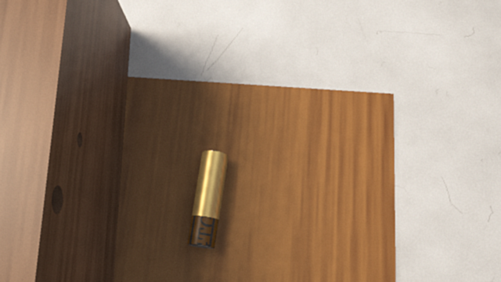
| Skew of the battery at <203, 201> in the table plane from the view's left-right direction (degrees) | 83 deg |
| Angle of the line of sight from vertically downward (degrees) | 17 deg |
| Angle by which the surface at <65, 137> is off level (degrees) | 90 deg |
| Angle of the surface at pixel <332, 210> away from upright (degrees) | 90 deg |
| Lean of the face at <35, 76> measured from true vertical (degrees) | 90 deg |
